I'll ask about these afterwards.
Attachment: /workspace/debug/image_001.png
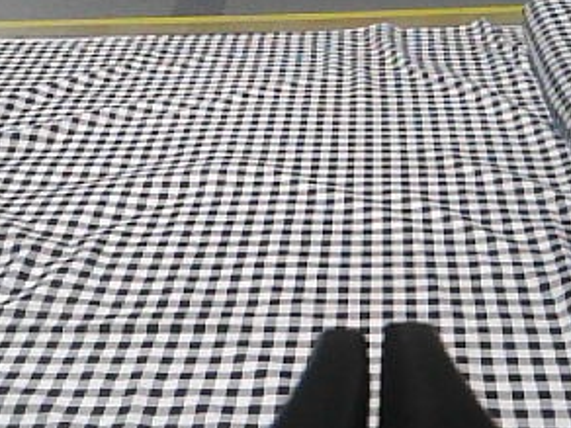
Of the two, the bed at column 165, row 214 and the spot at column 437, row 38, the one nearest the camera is the bed at column 165, row 214.
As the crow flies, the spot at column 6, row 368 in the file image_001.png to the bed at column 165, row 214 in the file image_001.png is 258 mm.
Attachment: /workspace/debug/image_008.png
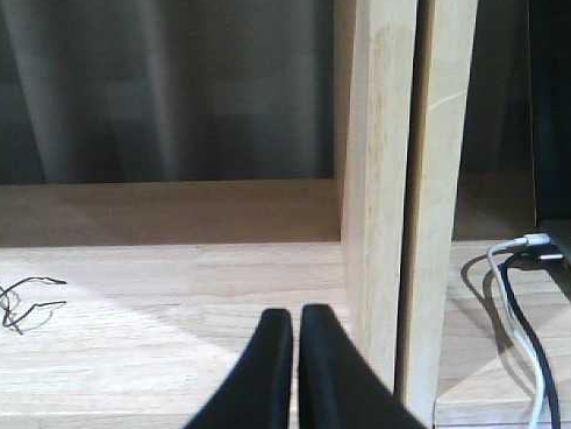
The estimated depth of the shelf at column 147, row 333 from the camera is 374 mm.
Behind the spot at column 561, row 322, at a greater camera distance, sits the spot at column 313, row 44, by 221 mm.
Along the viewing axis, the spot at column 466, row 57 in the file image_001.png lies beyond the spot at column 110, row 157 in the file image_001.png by 193 mm.
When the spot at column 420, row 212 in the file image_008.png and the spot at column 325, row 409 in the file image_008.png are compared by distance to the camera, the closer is the spot at column 325, row 409 in the file image_008.png.
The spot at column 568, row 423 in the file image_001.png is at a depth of 738 mm.
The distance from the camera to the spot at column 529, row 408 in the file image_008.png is 319 mm.
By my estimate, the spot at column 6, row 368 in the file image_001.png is 855 mm from the camera.
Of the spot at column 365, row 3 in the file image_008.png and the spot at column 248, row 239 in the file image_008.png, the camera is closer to the spot at column 365, row 3 in the file image_008.png.
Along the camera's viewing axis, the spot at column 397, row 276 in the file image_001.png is 924 mm out.
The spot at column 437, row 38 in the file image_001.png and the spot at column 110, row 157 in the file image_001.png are 549 mm apart.
